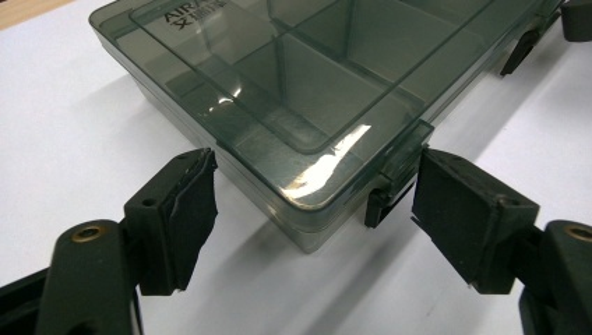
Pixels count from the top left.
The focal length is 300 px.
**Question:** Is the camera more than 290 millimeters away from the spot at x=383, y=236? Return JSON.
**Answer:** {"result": false}

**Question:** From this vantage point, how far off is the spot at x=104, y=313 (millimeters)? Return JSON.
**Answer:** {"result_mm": 46}

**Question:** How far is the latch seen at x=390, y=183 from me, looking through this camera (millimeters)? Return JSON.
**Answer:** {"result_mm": 96}

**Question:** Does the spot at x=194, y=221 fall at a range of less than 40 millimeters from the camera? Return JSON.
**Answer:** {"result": false}

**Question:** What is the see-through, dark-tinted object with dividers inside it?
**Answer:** It is a plastic compartment box with a lid.

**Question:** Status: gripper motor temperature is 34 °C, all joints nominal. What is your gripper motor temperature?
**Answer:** My gripper motor temperature is 34 °C.

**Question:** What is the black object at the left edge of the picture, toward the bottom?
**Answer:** It is one of my gripper's fingers.

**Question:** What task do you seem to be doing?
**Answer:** I seem to be working on the latch of a plastic storage box, perhaps to open or close it.

